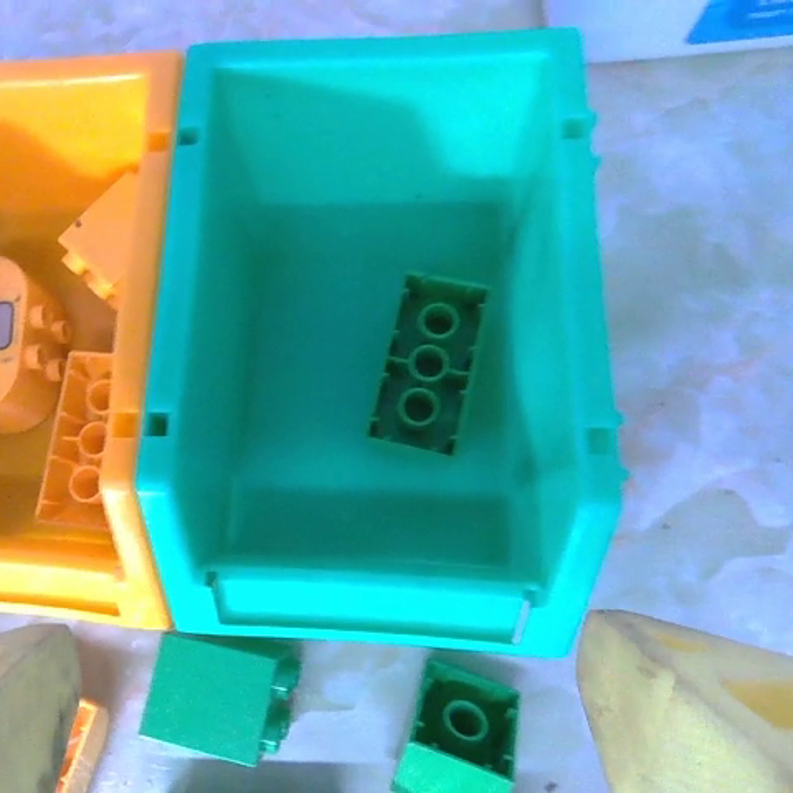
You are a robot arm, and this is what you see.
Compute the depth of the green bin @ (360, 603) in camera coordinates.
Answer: Around 19 cm.
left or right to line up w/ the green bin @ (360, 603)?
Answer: From what I can see, right.
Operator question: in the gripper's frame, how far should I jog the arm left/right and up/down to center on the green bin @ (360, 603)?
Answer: The gripper should go 1 cm to the right and 6 cm down.
